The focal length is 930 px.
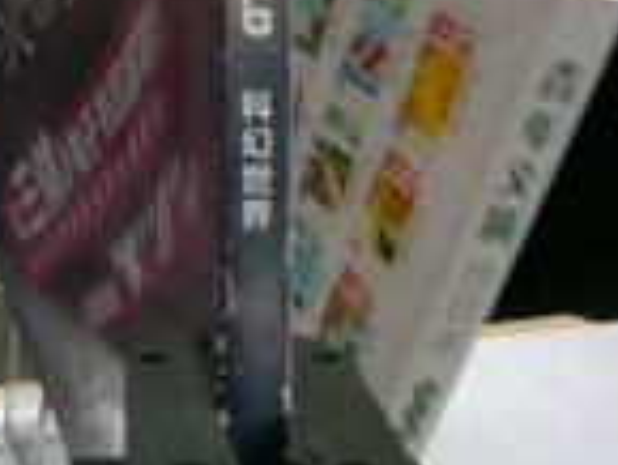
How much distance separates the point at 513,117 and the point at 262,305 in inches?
5.52

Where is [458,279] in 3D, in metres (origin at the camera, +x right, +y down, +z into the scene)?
(0.035, 0.012, 0.236)

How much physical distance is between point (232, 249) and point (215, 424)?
0.055 ft

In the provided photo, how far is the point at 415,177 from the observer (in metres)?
0.250

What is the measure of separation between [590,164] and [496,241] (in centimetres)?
135.4

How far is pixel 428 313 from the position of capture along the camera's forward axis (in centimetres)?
24.1

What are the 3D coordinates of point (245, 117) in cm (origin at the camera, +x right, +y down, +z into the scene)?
(-0.6, -1.1, 8.9)

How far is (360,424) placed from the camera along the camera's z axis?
9.0cm

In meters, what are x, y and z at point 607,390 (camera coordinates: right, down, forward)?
(0.183, 0.100, 0.607)

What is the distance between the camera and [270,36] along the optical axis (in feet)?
0.295

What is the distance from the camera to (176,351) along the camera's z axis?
0.361 ft

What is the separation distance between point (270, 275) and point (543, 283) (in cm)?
157.6

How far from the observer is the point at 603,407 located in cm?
58.4

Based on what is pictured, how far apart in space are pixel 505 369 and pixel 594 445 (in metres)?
0.075

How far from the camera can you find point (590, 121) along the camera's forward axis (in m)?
1.521

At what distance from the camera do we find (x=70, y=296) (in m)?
0.177

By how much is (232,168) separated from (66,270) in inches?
3.83

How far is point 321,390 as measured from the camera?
3.83 inches
